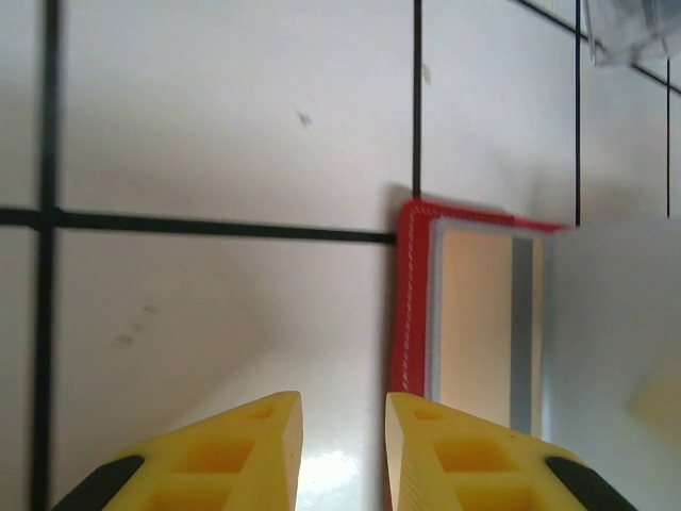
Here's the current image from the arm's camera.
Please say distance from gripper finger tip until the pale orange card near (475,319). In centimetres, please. 6.8
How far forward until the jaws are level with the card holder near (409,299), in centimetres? 4.0
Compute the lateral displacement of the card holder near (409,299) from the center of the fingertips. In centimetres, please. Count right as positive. 2.0
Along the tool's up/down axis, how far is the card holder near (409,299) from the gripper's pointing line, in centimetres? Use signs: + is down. -0.4
